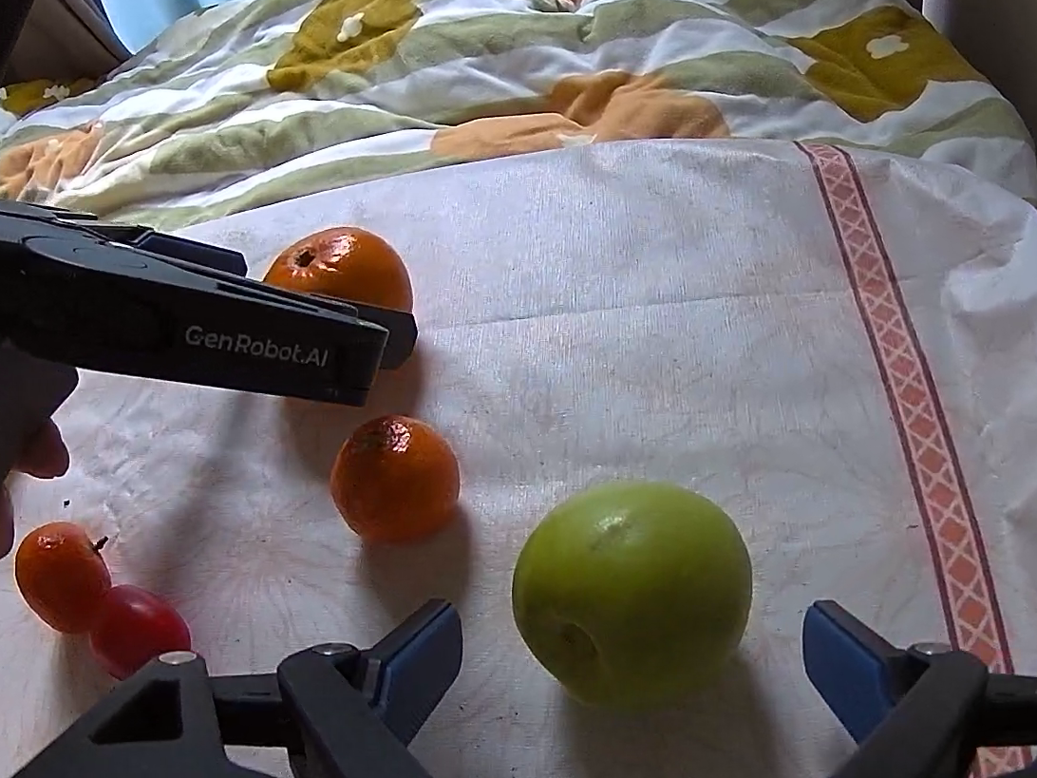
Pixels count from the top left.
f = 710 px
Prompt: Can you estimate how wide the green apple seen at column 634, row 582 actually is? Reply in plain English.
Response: The green apple seen at column 634, row 582 is approximately 2.0 inches in width.

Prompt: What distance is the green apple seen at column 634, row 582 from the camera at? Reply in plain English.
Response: The green apple seen at column 634, row 582 lies at roughly 5.3 inches from the camera.

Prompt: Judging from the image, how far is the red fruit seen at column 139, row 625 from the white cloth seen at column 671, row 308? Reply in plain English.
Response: The direct distance between the red fruit seen at column 139, row 625 and the white cloth seen at column 671, row 308 works out to 8.1 inches.

